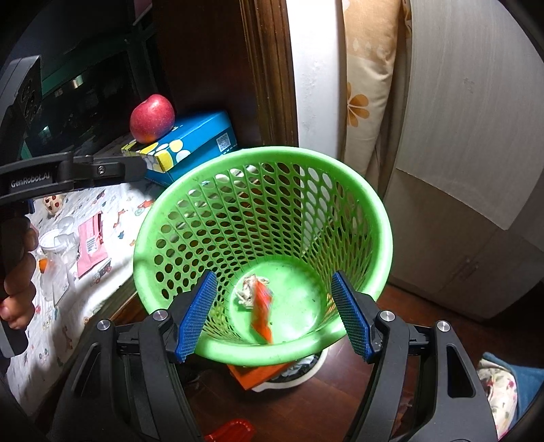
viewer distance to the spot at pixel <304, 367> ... 38.1 centimetres
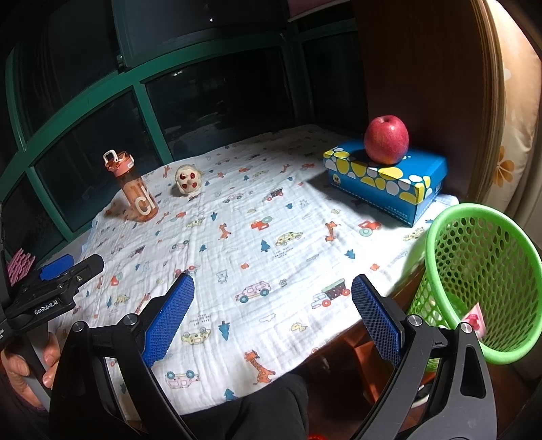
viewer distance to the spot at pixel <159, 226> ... 49.9 centimetres
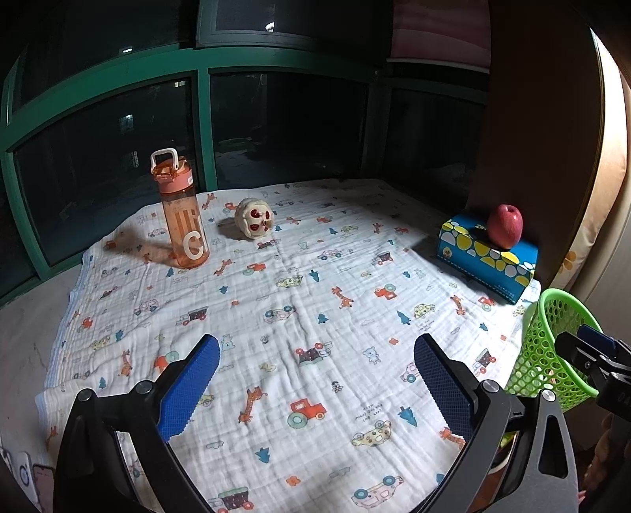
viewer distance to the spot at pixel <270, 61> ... 46.9 centimetres
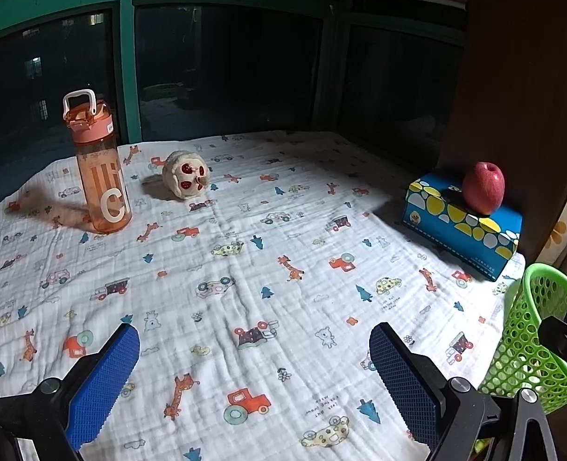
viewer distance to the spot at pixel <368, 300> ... 35.7 centimetres
